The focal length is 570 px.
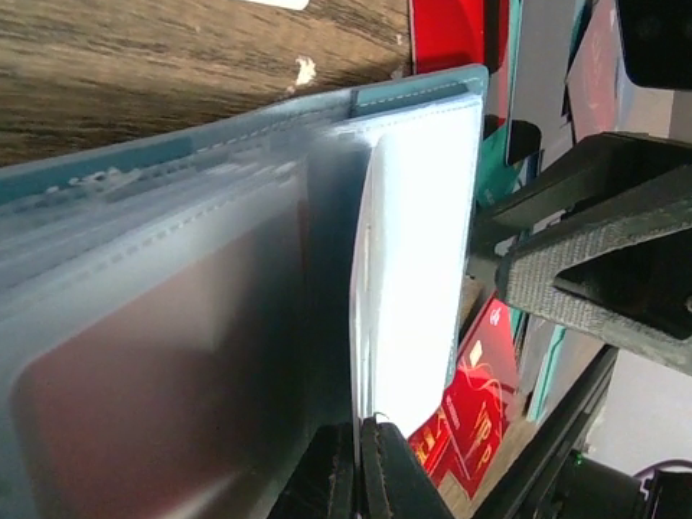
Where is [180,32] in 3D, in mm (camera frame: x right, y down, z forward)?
(-23, -31, 77)

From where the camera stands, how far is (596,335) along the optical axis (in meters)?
0.167

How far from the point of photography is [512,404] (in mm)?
291

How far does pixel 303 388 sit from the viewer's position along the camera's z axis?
0.108 meters

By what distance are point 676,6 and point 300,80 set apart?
140 millimetres

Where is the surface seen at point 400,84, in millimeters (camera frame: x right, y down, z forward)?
(11, -37, 118)

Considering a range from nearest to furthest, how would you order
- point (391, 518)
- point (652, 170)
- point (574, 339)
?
point (391, 518), point (652, 170), point (574, 339)

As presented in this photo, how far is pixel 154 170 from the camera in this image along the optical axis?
7.4cm

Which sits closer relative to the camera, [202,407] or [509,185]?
[202,407]

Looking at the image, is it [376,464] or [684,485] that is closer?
[376,464]

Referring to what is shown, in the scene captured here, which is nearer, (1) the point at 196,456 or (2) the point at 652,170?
(1) the point at 196,456

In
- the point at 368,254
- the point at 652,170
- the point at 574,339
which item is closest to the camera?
the point at 368,254

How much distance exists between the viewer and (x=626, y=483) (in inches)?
17.93

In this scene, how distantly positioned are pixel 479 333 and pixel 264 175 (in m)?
0.146

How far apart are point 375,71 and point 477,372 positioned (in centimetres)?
14.1

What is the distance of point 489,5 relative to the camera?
0.153m

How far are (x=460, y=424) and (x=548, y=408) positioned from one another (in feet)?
0.682

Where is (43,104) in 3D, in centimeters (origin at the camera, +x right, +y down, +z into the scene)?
(-3.5, -1.8, 6.5)

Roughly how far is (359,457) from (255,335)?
26mm

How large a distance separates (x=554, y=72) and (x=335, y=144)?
0.149 m

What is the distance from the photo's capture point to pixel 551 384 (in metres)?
0.376

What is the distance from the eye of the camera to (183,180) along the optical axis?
7.6 centimetres

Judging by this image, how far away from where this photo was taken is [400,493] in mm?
68
